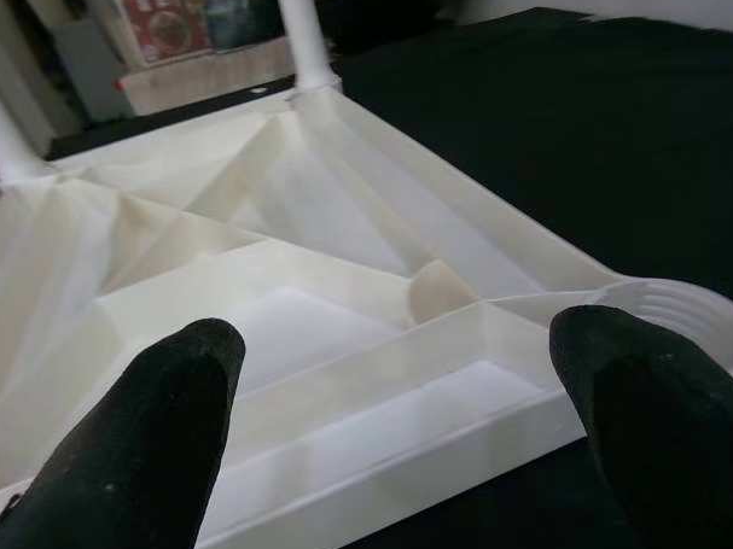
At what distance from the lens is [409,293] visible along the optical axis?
0.712 ft

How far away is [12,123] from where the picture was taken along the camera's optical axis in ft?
1.505

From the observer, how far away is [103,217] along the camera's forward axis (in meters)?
0.381

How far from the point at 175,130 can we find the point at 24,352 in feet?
0.982

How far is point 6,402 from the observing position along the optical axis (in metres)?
0.224

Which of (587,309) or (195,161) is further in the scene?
(195,161)

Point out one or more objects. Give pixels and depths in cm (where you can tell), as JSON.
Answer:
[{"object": "table", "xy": [519, 144]}, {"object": "socket", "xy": [688, 319], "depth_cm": 16.9}]

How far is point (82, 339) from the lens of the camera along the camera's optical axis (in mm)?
256

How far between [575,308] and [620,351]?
0.019 meters

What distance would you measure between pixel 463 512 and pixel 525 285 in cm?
9.7

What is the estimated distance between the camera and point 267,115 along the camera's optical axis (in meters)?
0.482

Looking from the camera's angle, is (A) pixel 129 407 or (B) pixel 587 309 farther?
(B) pixel 587 309

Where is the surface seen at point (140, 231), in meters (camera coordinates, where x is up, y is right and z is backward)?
(0.029, -0.155, -0.340)

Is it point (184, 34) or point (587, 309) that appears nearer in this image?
point (587, 309)

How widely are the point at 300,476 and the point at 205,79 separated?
3.599 feet

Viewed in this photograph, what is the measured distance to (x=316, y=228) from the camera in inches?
12.15

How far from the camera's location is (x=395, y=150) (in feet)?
1.115

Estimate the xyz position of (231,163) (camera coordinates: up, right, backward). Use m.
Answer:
(0.087, -0.106, -0.391)
